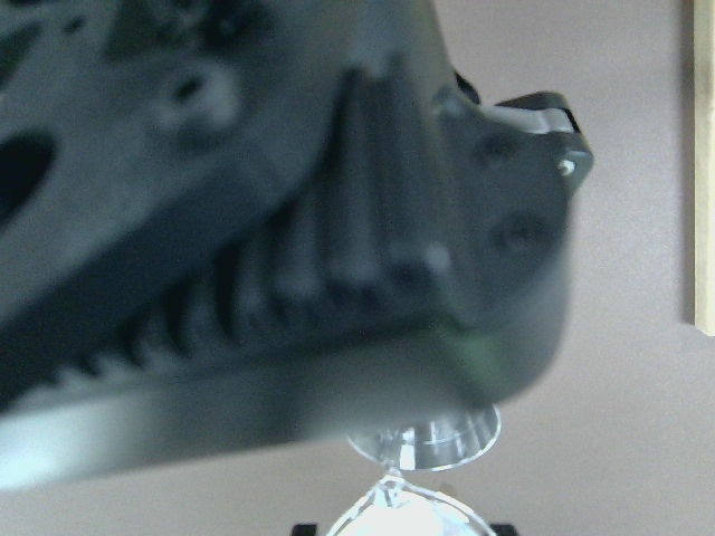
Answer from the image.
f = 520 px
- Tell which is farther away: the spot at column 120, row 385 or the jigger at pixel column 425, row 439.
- The jigger at pixel column 425, row 439
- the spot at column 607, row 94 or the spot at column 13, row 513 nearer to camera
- The spot at column 607, row 94
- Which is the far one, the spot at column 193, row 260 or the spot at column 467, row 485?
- The spot at column 467, row 485
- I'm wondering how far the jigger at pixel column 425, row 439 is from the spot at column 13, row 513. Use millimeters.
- Approx. 448 mm
